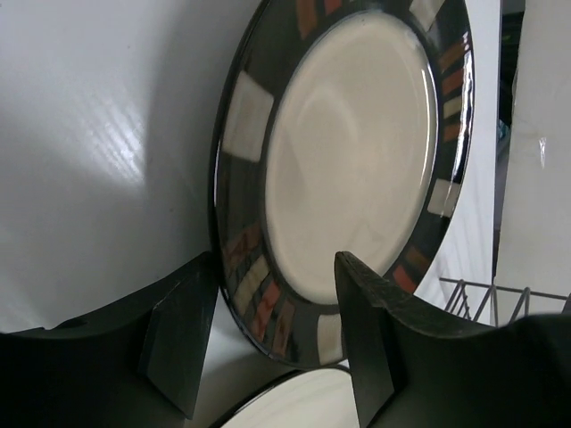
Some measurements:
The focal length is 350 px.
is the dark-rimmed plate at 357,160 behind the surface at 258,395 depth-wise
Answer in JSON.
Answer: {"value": true}
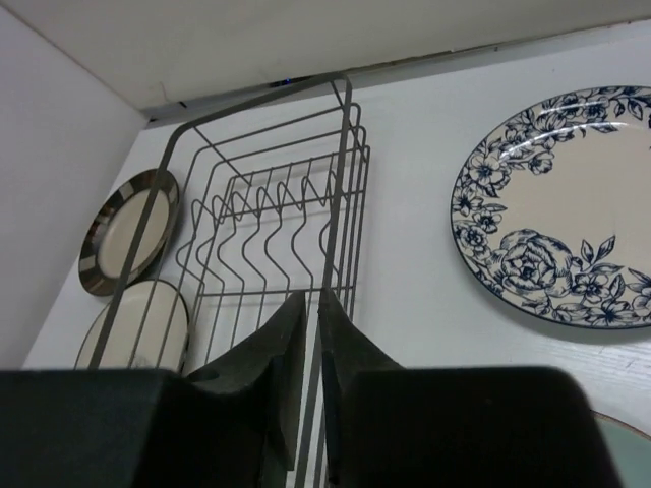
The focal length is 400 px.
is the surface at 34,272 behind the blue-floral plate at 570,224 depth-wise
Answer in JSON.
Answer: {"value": true}
